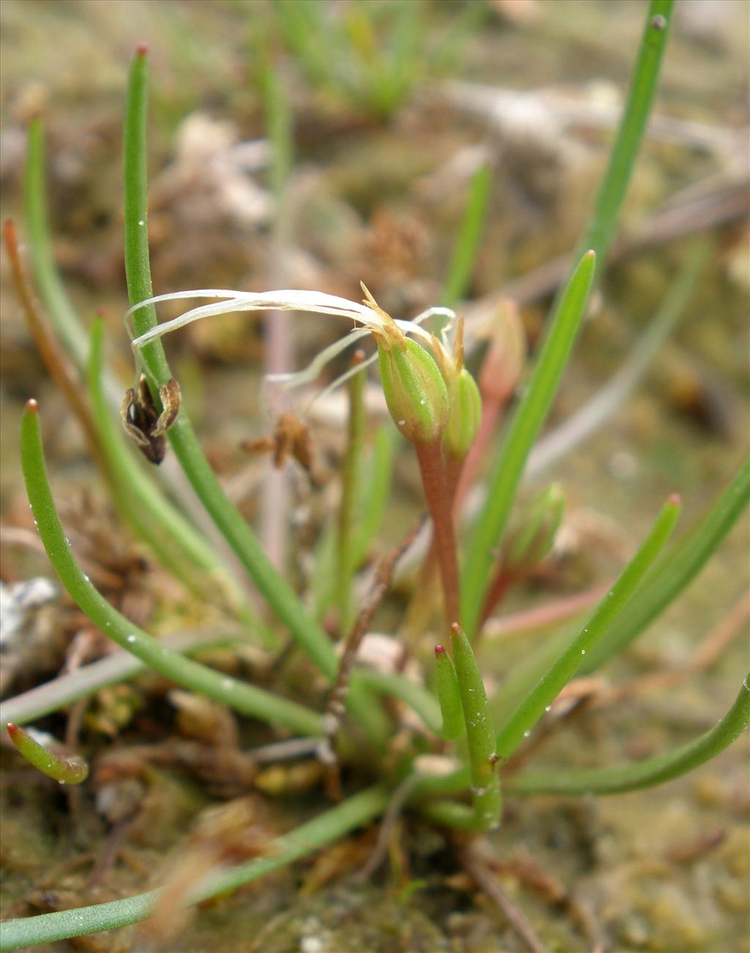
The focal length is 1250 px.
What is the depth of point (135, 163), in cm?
4.8
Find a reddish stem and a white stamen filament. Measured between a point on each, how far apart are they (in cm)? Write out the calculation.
Reddish stem: pixel (441, 522), depth: about 5.5 cm
White stamen filament: pixel (288, 305), depth: about 4.8 cm
Gap in the image plane: about 1.1 cm
Depth gap = 5.5 - 4.8 = 0.7 cm
Total distance = sqrt(gap in the image plane^2 + depth gap^2) = sqrt(1.1^2 + 0.7^2) = 1.3 cm
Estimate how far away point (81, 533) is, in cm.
6.7
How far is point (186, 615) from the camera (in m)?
0.07
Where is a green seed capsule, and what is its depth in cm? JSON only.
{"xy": [414, 391], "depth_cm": 4.9}
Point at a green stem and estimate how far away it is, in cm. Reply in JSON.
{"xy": [182, 426], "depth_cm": 5.3}
